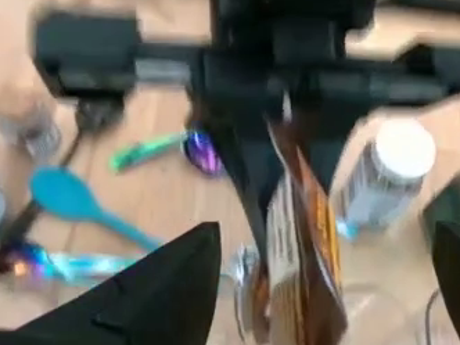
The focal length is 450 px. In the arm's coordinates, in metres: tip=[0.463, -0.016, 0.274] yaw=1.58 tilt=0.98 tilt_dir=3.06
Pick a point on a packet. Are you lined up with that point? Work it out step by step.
Packet: at (301, 255)
Going straight down, the gripper lands at: (308, 272)
Offset right in the image ~ -0.002 m
Offset up in the image ~ 0.005 m
Image right, in the arm's axes = (cos(yaw), sin(yaw)) = (cos(1.58), sin(1.58)) = (-0.009, 1.000)
Image up, in the arm's axes = (-sin(yaw), cos(yaw)) = (-1.000, -0.009)
Move = offset right * image right + offset up * image up = -0.002 * (-0.009, 1.000) + 0.005 * (-1.000, -0.009) = (-0.005, -0.002) m
Goal = tip + move = (0.463, -0.016) + (-0.005, -0.002) = (0.458, -0.018) m
Length of the move = sqrt((-0.005)**2 + (-0.002)**2) = 0.005 m
Lined up (within 0.02 m)? 0.005 < 0.02, so yes
